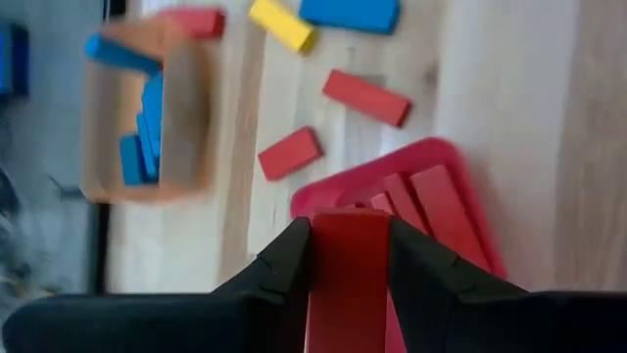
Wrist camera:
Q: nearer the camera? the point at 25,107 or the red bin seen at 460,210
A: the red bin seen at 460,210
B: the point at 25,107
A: A
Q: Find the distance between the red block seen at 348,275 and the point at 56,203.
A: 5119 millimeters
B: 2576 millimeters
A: B
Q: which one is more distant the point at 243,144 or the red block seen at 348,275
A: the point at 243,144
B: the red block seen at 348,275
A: A
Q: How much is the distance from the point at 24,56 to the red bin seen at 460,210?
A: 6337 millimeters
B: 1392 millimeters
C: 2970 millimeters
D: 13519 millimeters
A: C
